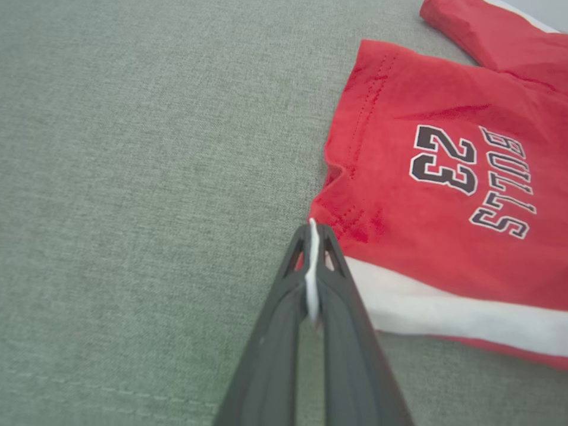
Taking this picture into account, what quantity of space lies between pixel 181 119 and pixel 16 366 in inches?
4.79

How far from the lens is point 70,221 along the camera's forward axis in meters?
0.124

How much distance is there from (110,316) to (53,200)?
5.9 centimetres

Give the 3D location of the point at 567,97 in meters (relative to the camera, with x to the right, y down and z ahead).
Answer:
(0.185, -0.076, 0.169)

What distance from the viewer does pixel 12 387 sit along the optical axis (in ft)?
0.319

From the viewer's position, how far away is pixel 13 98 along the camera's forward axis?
0.157 meters

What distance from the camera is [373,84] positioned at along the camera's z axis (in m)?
0.162

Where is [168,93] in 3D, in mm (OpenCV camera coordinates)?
(-62, -64, 162)

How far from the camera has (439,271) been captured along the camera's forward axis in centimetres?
10.9

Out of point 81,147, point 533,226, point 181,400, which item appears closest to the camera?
point 181,400

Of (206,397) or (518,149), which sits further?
(518,149)

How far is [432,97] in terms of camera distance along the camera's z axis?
6.21 inches

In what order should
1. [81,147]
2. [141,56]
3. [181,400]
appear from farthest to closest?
[141,56] > [81,147] > [181,400]

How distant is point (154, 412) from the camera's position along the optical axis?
96mm

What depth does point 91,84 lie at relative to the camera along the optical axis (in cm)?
16.4

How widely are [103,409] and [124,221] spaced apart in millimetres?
69

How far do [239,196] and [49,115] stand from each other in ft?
0.353

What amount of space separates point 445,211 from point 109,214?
147 mm

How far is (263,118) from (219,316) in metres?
0.102

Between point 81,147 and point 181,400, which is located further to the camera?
point 81,147

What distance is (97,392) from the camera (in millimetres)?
98

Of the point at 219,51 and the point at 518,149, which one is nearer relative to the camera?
the point at 518,149

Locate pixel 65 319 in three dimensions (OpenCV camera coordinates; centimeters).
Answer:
(-8.0, 3.9, 10.7)
